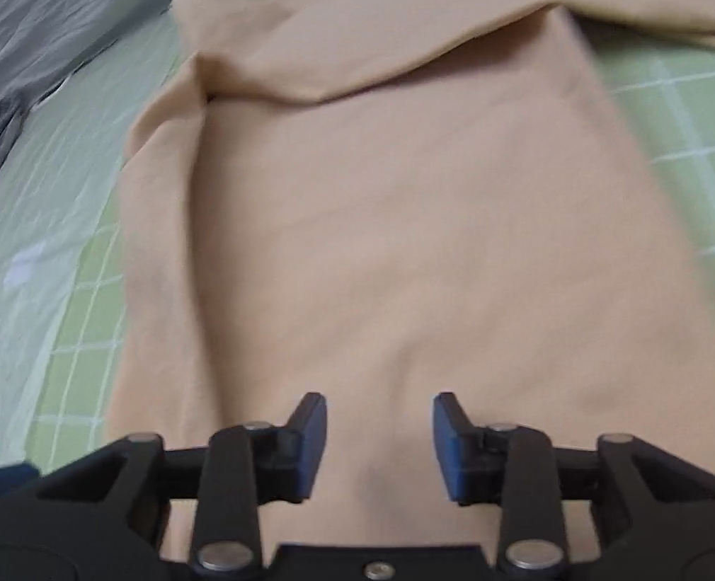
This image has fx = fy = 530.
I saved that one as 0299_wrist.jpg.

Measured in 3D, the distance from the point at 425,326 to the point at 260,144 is 16.1 cm.
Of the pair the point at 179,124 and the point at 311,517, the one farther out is the point at 179,124.
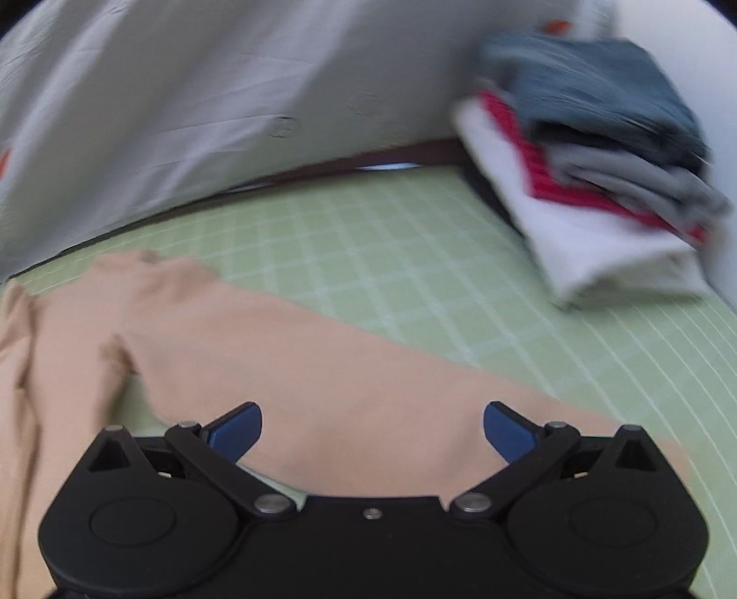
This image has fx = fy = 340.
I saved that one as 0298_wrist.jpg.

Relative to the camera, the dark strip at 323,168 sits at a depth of 42.3 cm.
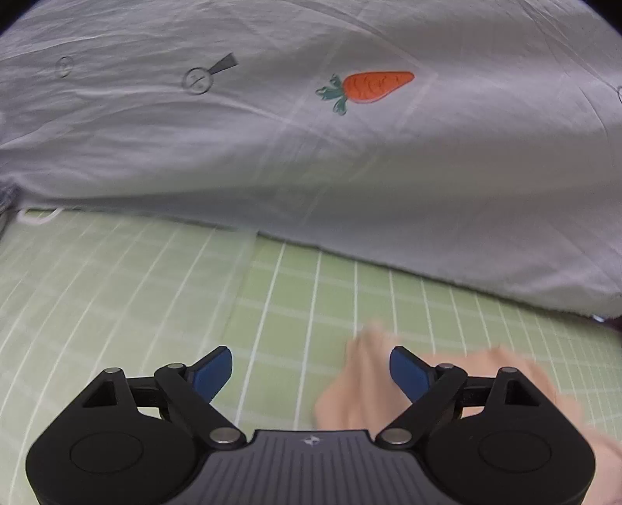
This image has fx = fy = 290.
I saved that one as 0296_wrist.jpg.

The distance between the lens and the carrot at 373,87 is 18.1 cm.
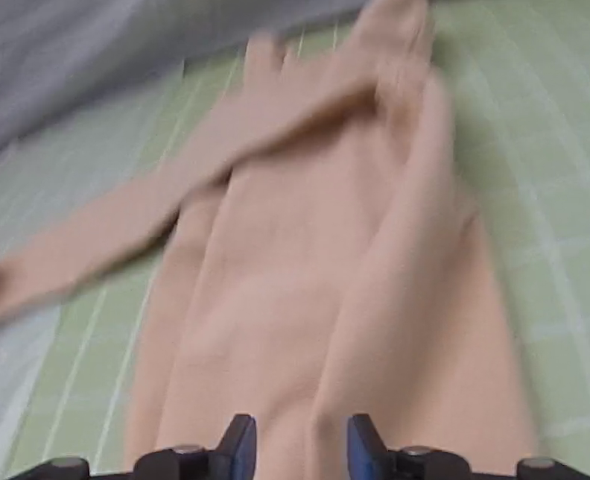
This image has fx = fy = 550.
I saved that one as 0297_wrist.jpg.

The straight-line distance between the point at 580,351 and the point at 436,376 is 6.2 cm.
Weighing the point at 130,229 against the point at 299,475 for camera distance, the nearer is the point at 299,475.
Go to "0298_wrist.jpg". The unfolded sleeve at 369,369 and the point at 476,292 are 11.2 cm apart.
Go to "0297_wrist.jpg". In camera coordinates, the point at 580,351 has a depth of 20.2 cm.
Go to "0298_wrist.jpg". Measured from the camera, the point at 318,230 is 33.2 cm away.
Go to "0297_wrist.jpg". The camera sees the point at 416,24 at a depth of 40.3 cm.
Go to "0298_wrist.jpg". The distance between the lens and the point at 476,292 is 26.4 cm.
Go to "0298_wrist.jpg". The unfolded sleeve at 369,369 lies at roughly 21.0 cm from the camera.
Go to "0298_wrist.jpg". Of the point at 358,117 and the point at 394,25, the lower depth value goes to the point at 394,25.
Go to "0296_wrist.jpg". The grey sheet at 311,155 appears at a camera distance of 21.8 cm.
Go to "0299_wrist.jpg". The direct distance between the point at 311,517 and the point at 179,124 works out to 21.7 cm.
